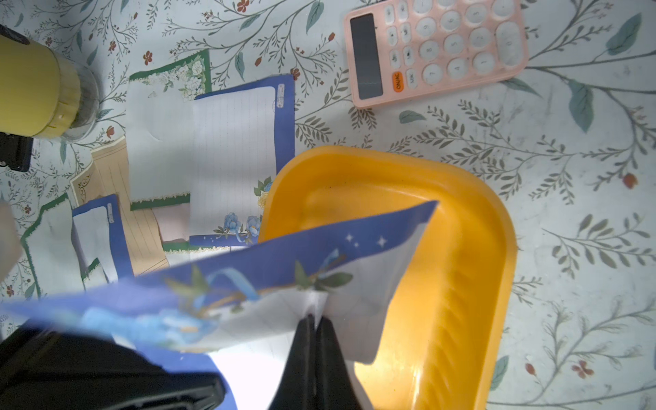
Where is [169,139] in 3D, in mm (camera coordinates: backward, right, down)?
(-287, -185, -71)

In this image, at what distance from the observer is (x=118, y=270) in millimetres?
289

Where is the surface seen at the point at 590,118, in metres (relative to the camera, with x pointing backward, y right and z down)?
(-0.178, 0.212, -0.060)

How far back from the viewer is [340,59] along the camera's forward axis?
0.764ft

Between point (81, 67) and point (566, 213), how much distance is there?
56.0 cm

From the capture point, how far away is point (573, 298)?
0.178 meters

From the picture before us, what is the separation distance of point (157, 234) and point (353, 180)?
24.3 cm

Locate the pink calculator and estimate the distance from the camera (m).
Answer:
[436,53], 0.196 m

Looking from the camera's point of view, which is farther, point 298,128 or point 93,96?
point 93,96

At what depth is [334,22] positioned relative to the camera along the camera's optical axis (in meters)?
0.235

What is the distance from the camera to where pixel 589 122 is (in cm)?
17.8

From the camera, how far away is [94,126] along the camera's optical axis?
1.059ft

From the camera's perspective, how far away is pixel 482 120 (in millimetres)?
198

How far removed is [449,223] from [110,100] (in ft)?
1.447

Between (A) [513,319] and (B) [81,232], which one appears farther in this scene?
(B) [81,232]

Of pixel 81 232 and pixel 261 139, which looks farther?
pixel 81 232

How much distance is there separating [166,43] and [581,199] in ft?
1.494

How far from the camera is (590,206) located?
177mm
